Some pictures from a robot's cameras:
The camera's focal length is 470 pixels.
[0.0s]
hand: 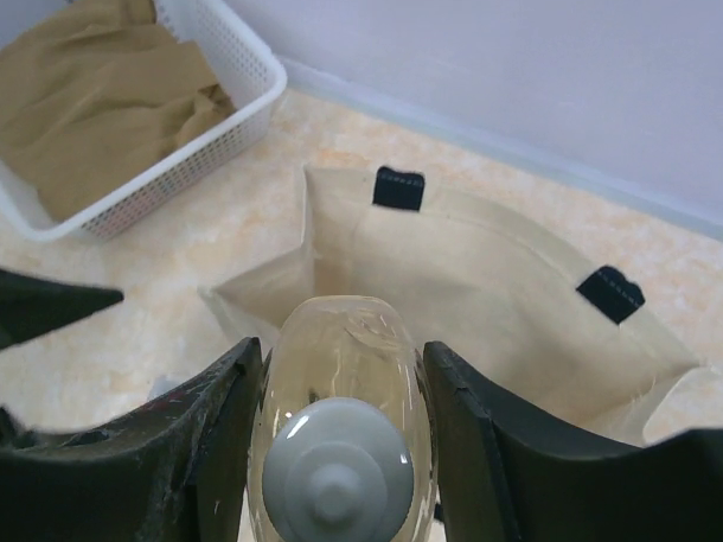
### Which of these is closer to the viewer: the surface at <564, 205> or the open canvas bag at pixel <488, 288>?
open canvas bag at pixel <488, 288>

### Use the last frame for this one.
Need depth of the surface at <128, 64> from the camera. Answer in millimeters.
548

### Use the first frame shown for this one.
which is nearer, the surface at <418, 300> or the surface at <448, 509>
surface at <448, 509>

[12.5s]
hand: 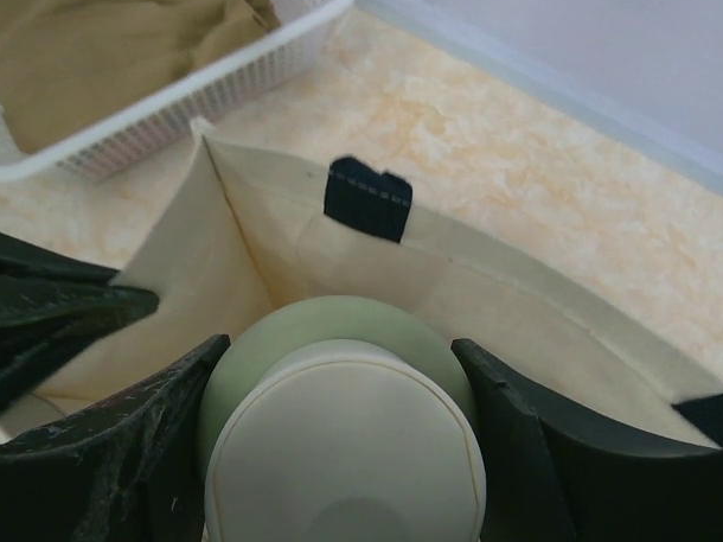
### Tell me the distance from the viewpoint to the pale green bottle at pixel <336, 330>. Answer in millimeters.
109

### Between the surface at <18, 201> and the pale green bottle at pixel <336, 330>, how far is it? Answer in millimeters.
478

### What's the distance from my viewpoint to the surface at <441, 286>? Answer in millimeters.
231

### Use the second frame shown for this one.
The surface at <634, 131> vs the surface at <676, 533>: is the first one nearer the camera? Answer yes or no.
No.

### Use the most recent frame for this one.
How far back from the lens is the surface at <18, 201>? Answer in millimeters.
446

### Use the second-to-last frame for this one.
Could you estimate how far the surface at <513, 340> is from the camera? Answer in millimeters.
449

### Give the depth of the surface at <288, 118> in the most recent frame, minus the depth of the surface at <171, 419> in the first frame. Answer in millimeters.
393

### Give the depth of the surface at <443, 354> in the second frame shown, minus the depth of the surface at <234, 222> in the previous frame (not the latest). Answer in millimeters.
-483

